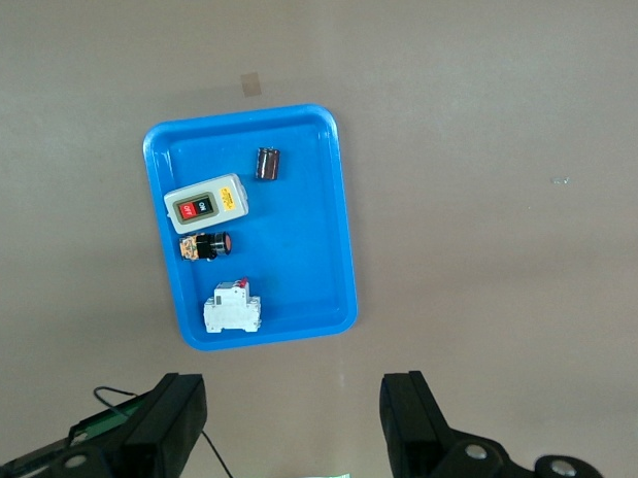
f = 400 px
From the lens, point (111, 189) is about 56.9 cm away.
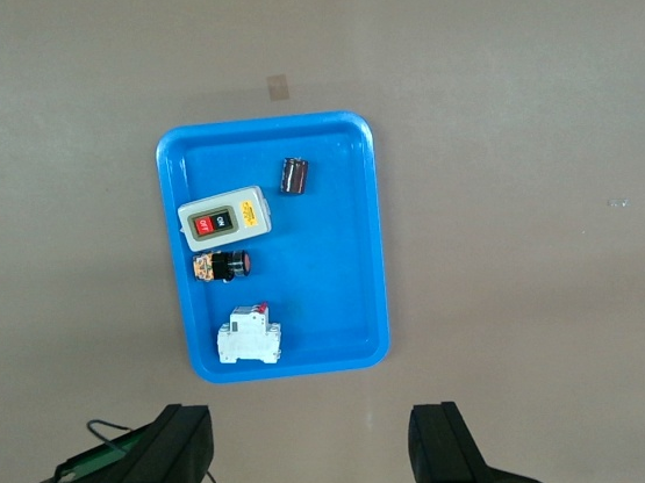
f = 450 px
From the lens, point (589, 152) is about 58.4 cm away.
